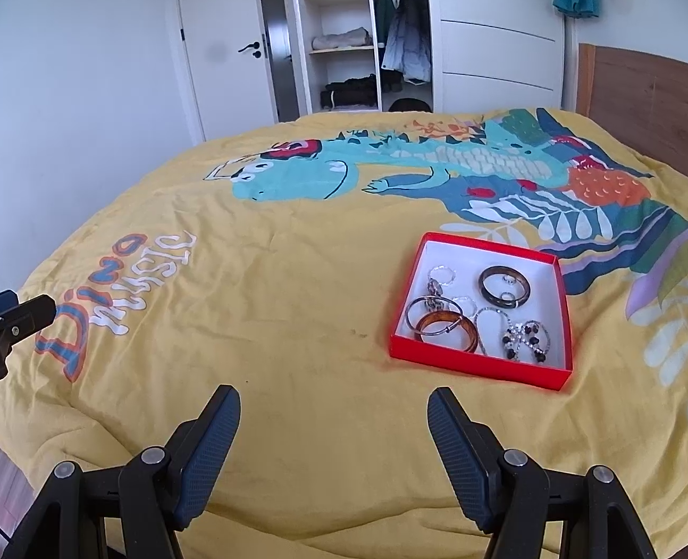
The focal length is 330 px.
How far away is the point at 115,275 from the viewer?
0.515m

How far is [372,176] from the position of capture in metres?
0.734

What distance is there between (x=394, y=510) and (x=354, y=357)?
0.553ft

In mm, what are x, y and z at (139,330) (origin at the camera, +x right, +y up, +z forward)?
(-291, -67, 397)

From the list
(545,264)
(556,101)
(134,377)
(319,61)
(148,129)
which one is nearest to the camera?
(134,377)

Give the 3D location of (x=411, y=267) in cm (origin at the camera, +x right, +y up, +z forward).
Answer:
(9.7, 1.8, 46.4)

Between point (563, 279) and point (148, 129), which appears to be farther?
point (148, 129)

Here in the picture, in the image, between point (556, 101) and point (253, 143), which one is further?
point (556, 101)

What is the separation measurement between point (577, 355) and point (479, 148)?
2.468 feet

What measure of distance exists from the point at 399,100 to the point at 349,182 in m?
1.601

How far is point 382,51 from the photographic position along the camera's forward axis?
144.5cm

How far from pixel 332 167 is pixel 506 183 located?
0.431 metres

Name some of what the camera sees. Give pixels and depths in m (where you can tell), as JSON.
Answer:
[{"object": "beaded bracelet", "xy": [528, 340]}, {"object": "yellow bedspread", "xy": [274, 315], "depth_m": 0.411}, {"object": "amber bangle", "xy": [447, 331]}, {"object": "dark bangle", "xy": [506, 286]}]

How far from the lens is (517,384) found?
0.283 meters

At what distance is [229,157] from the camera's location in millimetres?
1027

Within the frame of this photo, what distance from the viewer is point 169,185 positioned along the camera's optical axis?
88.5 cm

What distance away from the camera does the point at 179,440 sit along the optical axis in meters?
0.072

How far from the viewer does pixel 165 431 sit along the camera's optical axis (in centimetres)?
27.6
